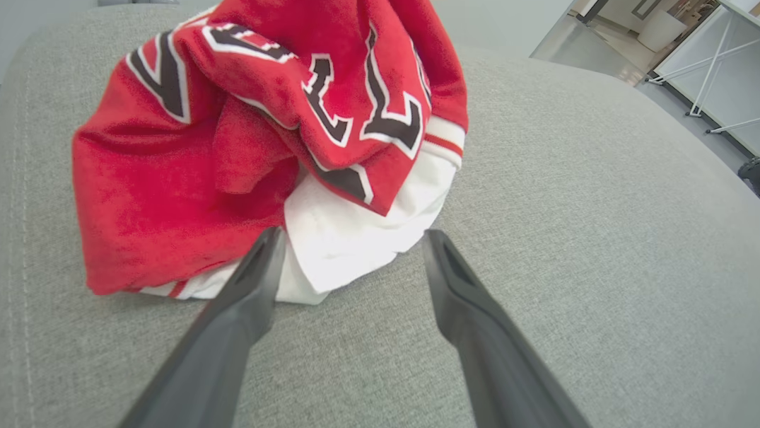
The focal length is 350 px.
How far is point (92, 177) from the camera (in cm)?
11.2
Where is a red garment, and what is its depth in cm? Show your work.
Pixel: (188, 158)
Edges: (73, 169), (452, 46)
Span in the image = sqrt((452 - 73)^2 + (169 - 46)^2) = 398 px
Actual span ≈ 13.6 cm
Distance = focal length * actual span / span in the image = 350 * 13.6 / 398 = 12.0 cm
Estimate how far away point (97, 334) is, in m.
0.134
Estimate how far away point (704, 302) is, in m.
0.274
